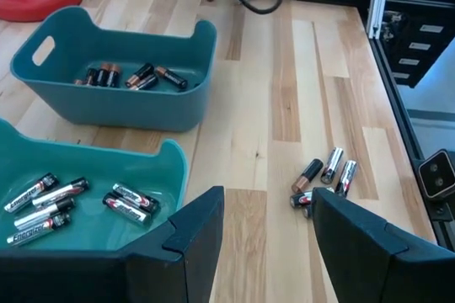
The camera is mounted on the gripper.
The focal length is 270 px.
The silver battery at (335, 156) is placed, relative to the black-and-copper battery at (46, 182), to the right in this shot.
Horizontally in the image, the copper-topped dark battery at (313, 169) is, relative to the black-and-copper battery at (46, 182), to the right.
